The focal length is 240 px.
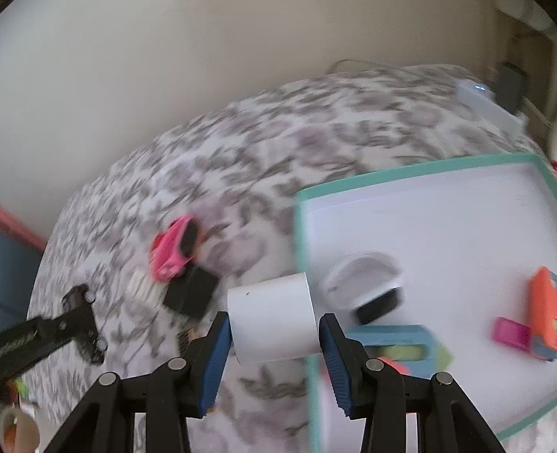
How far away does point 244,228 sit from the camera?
253 mm

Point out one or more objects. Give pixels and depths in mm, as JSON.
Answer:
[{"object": "tray", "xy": [419, 168], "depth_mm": 186}, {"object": "white block", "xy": [273, 318], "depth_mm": 105}]

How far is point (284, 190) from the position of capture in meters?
0.256

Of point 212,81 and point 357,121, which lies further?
point 212,81

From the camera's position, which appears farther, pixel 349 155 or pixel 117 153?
pixel 117 153

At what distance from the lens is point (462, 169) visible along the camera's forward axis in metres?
0.179

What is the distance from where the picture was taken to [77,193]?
623mm

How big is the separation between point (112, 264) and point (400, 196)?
40.3cm

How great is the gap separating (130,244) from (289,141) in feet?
0.902

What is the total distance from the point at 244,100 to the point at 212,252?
0.320m

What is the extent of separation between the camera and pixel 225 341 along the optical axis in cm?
9.8

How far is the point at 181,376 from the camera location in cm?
6.4

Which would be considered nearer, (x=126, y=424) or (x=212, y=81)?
(x=126, y=424)

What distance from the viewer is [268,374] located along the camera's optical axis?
0.547ft

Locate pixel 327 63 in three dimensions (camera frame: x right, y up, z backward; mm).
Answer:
(94, 317, -386)

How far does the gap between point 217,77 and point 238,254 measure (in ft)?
1.276

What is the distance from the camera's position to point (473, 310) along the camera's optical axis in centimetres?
13.2

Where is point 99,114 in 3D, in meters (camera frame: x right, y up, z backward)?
(-0.457, 0.309, -0.455)
